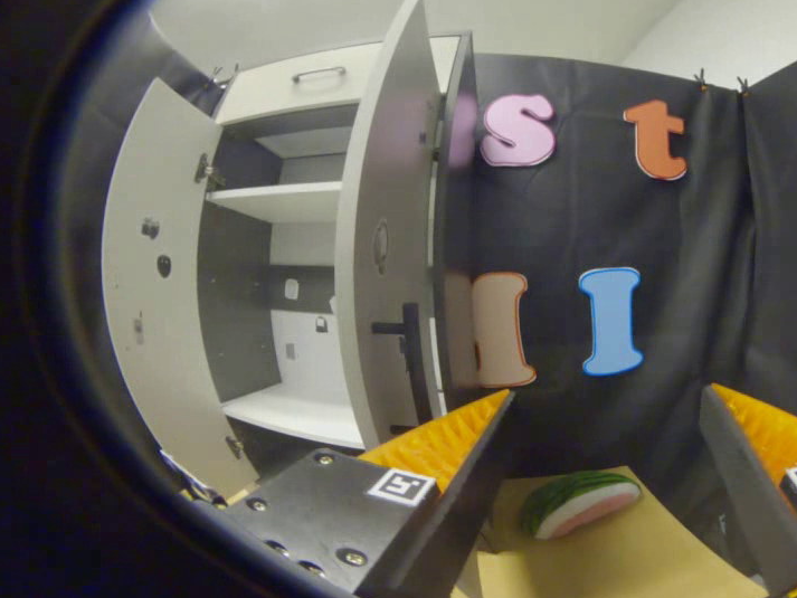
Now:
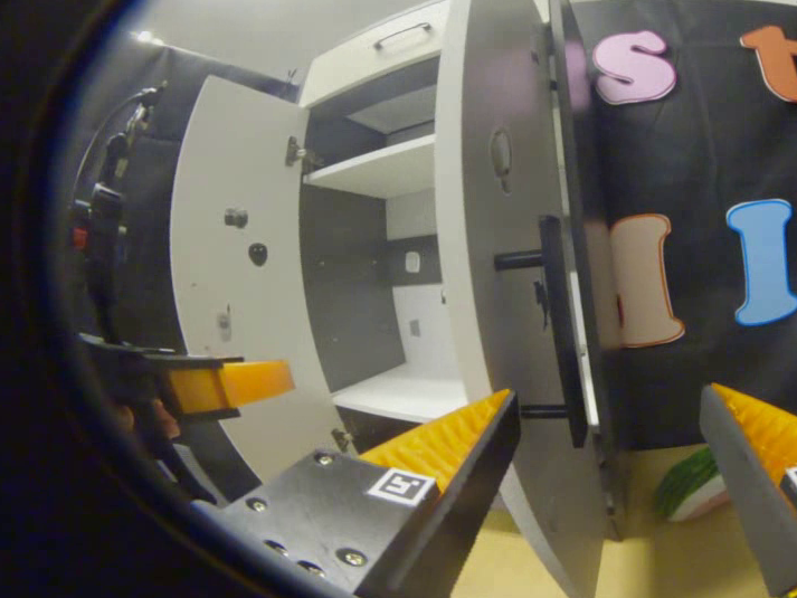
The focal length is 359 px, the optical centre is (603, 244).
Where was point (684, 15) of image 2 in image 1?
[580, 81]
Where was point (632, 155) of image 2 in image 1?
[501, 215]
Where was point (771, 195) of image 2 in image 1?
[623, 263]
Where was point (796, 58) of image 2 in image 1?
[672, 135]
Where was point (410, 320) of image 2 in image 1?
[286, 343]
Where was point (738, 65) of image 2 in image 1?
[615, 138]
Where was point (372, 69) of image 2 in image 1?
[286, 103]
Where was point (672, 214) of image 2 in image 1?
[530, 274]
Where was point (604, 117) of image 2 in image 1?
[481, 176]
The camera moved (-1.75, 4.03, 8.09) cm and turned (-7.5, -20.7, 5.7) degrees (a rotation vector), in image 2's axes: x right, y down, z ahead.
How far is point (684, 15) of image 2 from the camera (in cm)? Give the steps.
Match in image 1: (580, 81)
Lens distortion: too large to triangulate
Depth ≈ 75.4 cm
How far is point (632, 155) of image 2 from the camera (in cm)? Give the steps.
Match in image 1: (501, 215)
Lens distortion: too large to triangulate
Depth ≈ 75.0 cm
